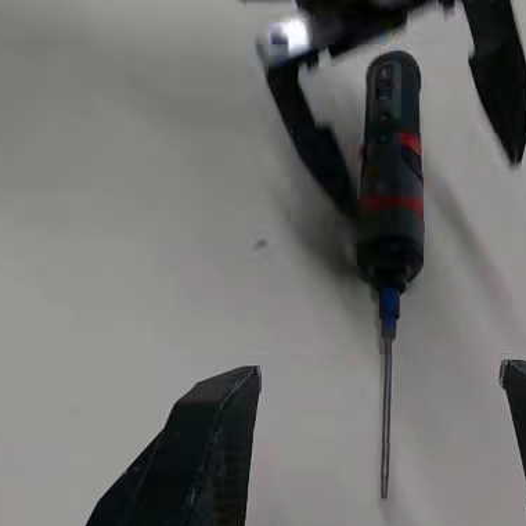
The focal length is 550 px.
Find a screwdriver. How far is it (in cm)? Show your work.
Position in the image: (392, 183)
Edges: (360, 273), (416, 275)
Apparent size = √((416 − 360)² + (275 − 273)²) = 56 px
Real size ≈ 2.5 cm
Distance from the camera = focal length × real size / apparent size = 550 × 2.5 / 56 = 24.6 cm
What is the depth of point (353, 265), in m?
0.270
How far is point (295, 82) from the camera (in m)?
0.234
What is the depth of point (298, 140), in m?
0.246
